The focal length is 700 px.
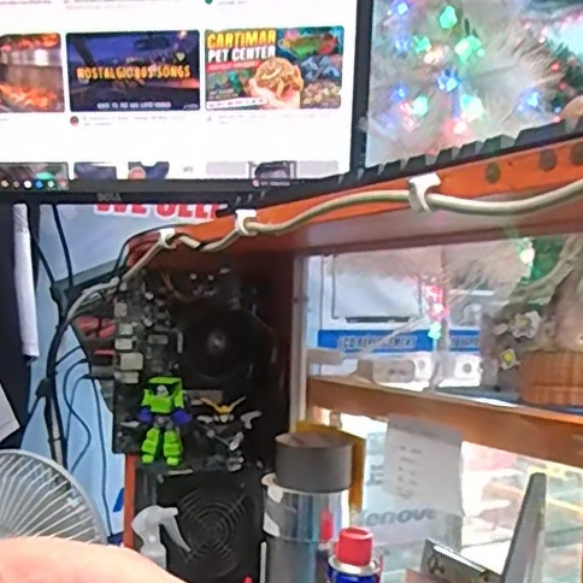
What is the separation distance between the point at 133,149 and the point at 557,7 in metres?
1.666

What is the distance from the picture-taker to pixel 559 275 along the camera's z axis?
0.656 meters

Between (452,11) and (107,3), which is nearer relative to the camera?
(107,3)

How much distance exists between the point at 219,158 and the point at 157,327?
232mm

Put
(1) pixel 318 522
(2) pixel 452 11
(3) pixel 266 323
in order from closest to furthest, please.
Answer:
1. (1) pixel 318 522
2. (2) pixel 452 11
3. (3) pixel 266 323

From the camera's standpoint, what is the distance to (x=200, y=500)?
834 millimetres

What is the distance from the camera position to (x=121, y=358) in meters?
0.847

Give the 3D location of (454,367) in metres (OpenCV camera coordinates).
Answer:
(0.197, 0.095, 0.883)

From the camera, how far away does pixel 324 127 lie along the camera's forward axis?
2.609ft

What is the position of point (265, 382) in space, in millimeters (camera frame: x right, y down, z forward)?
(-35, 119, 908)

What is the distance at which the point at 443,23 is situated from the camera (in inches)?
33.56

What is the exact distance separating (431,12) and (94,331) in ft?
1.816

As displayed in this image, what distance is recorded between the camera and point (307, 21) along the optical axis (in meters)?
0.771

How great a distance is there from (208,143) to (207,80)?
6.7 cm

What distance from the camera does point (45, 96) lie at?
0.794 metres

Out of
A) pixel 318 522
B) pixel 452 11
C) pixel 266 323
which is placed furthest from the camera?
pixel 266 323

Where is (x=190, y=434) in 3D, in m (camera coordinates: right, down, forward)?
(-0.136, 0.192, 0.925)

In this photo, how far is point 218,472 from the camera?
84.8 cm

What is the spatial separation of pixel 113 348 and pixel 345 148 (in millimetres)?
358

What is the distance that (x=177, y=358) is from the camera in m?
0.868

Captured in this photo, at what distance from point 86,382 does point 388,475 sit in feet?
1.247

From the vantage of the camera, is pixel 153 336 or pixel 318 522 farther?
pixel 153 336

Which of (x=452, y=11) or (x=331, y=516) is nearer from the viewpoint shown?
(x=331, y=516)
